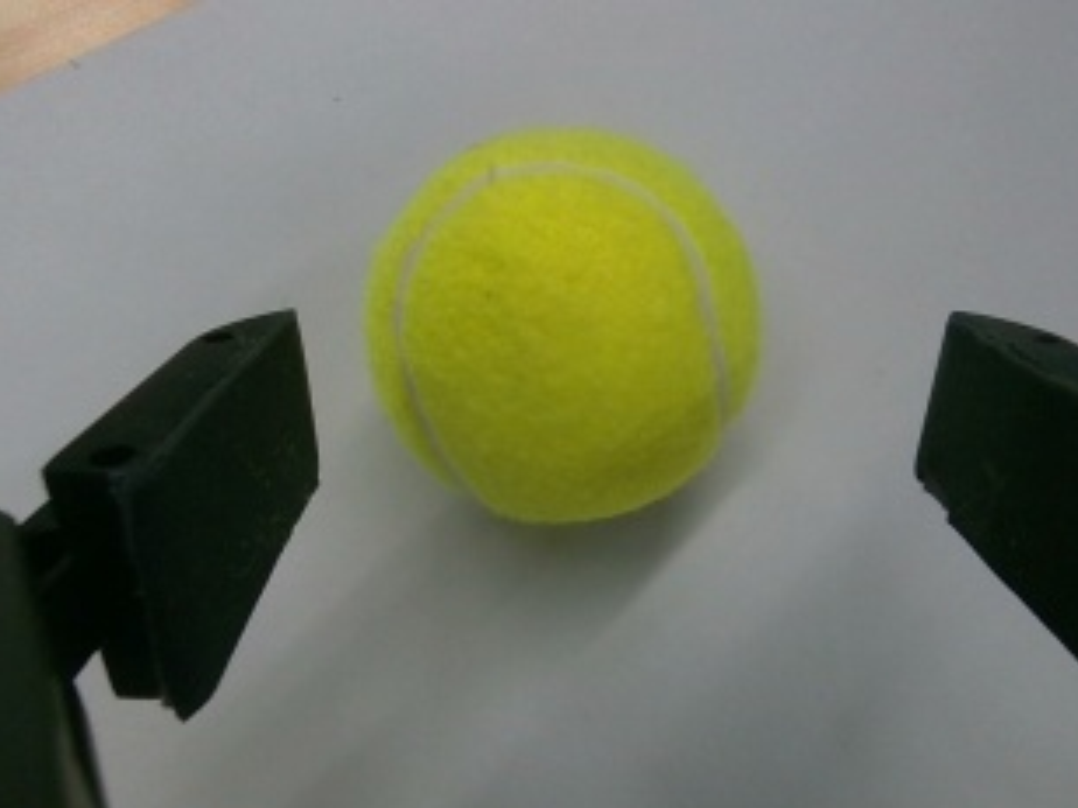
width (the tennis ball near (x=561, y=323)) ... 0.06 meters.
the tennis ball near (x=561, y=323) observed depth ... 0.10 meters.
